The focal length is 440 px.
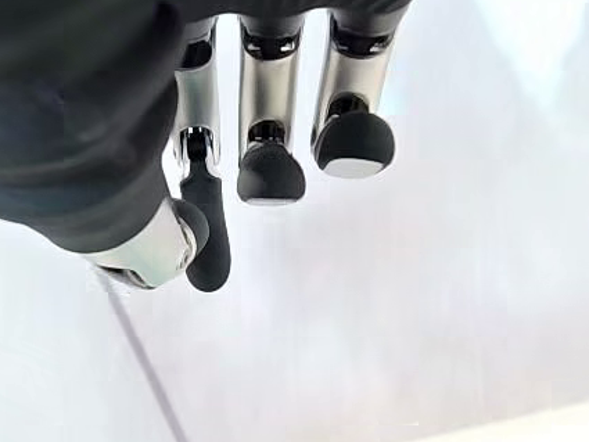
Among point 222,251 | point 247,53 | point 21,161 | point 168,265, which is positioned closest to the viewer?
point 21,161

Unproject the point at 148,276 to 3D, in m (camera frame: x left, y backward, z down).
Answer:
(0.038, -0.109, 0.015)

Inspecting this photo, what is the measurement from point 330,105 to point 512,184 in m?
0.293

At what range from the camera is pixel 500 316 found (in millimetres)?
390

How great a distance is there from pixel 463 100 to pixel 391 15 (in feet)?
1.021

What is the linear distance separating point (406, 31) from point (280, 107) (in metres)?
0.287

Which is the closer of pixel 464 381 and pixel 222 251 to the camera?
pixel 222 251

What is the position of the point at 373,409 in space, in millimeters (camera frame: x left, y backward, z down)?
(-73, -420, 178)

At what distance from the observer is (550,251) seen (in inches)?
14.94

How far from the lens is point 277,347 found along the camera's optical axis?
443mm

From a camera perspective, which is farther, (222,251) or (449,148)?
(449,148)

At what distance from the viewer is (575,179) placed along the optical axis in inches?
14.71

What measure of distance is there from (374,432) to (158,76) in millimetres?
428

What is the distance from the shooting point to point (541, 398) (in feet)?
1.259

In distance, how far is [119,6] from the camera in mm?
54

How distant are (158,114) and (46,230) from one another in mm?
29

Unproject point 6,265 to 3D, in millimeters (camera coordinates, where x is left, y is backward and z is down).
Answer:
(286, -395, 44)

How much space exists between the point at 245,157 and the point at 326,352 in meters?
0.320

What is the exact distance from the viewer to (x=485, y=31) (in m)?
0.384

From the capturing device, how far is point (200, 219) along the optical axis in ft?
0.468

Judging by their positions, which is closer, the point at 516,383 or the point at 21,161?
the point at 21,161

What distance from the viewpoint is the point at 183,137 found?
0.149m

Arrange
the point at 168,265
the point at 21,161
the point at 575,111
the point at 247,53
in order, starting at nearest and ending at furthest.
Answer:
the point at 21,161 → the point at 168,265 → the point at 247,53 → the point at 575,111
